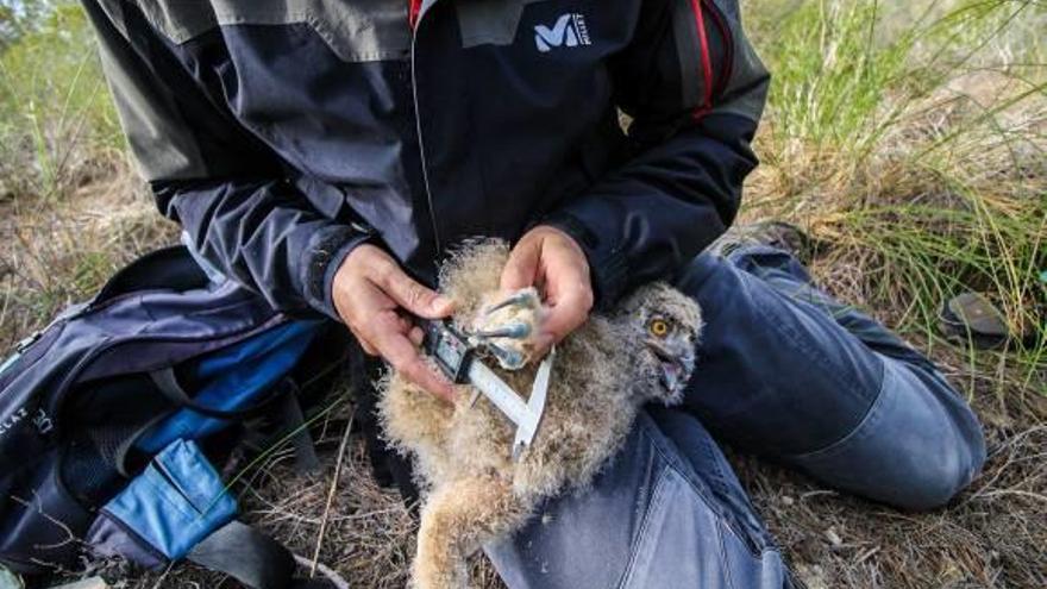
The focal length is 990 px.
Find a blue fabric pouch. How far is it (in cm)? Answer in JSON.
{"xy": [164, 509], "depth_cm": 97.9}
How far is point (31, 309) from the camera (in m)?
1.315
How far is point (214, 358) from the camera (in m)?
1.051
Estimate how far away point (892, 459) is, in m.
0.976
